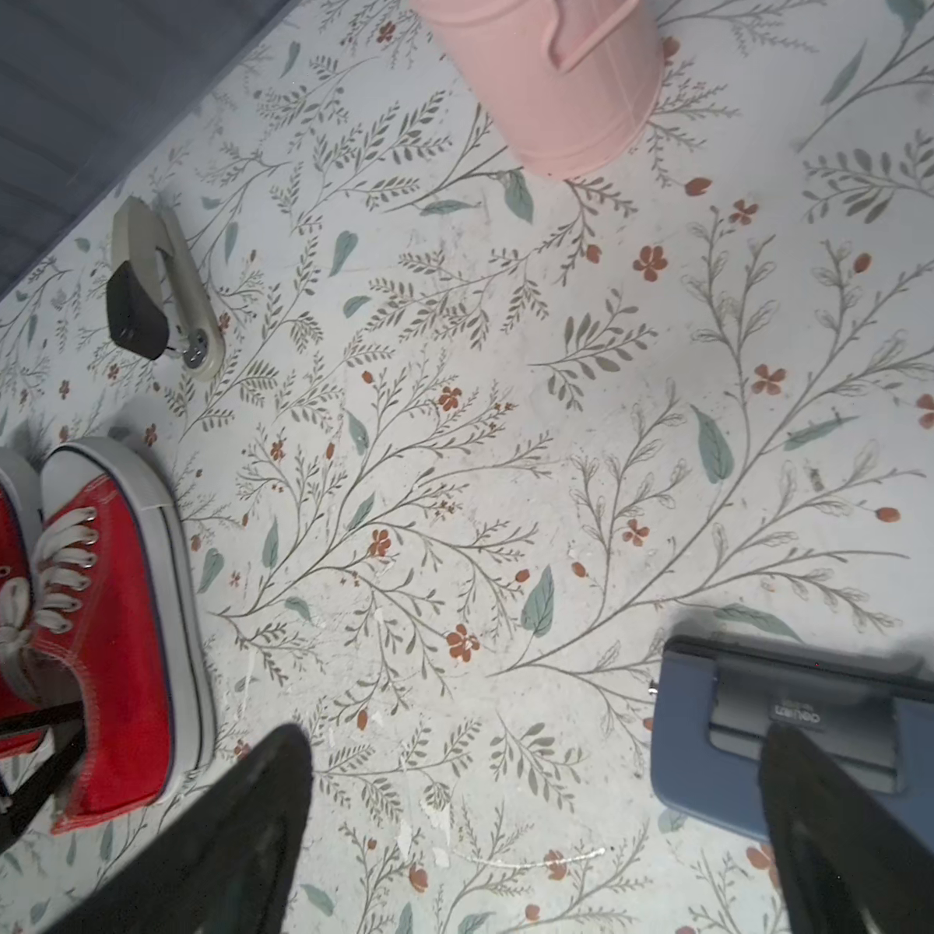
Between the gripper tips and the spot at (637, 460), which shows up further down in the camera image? The gripper tips are further down in the camera image.
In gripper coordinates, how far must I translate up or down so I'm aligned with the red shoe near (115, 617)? Go 15 cm down.
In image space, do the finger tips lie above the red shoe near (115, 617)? No.
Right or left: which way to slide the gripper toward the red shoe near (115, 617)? Going by the photo, left.
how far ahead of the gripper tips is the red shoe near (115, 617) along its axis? Something like 19 cm.
